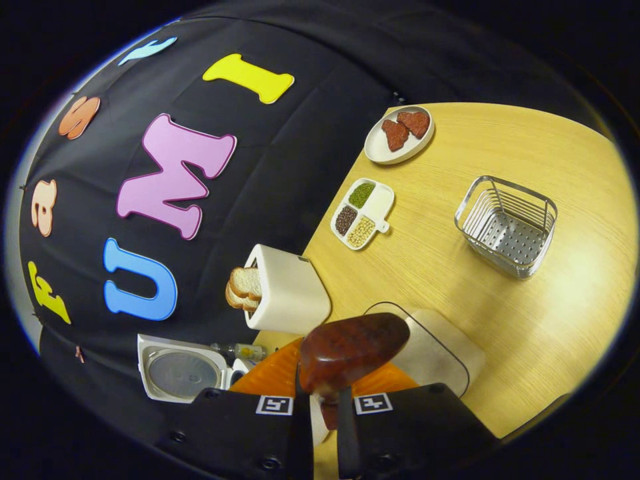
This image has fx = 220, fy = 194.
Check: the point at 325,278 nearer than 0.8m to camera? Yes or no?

yes

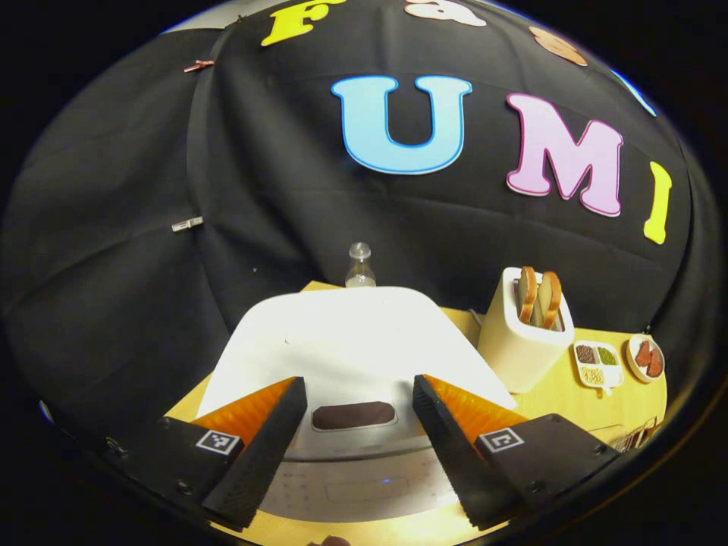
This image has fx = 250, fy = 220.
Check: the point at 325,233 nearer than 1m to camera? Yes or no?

yes

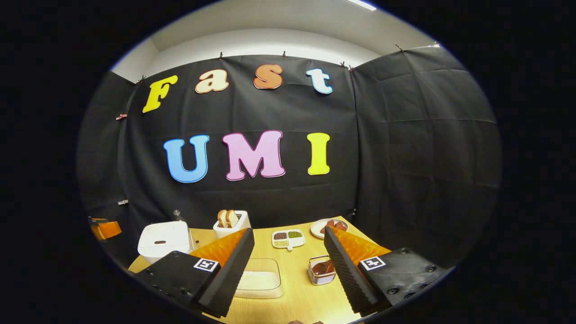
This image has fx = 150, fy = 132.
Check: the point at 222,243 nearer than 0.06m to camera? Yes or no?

no

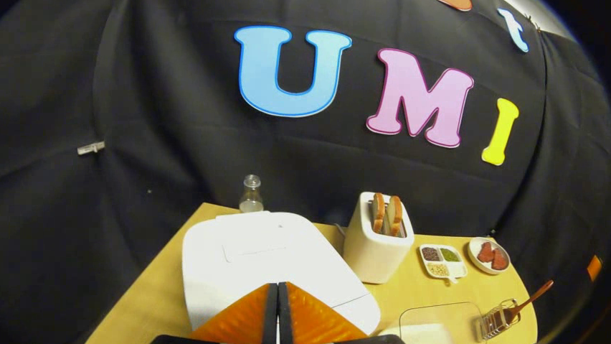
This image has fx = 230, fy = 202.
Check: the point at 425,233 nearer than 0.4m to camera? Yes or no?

no

